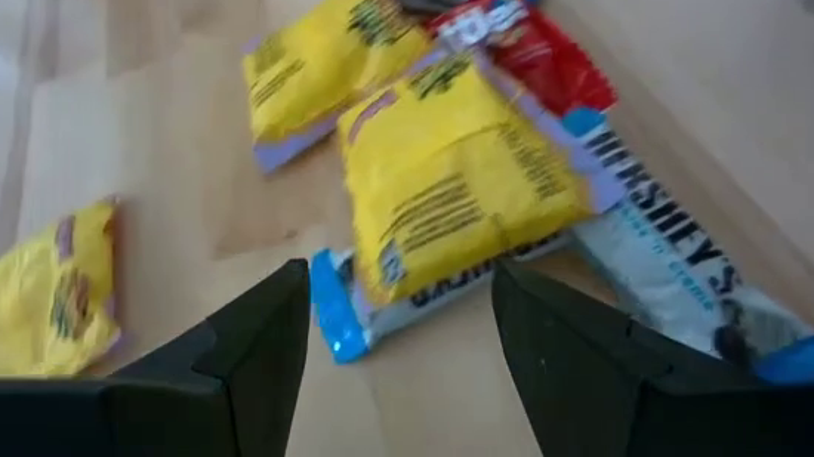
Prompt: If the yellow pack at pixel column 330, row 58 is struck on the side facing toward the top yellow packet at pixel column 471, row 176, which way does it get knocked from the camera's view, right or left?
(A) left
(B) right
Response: (A) left

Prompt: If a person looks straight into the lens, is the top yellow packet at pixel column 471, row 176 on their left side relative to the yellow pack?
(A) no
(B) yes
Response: (B) yes

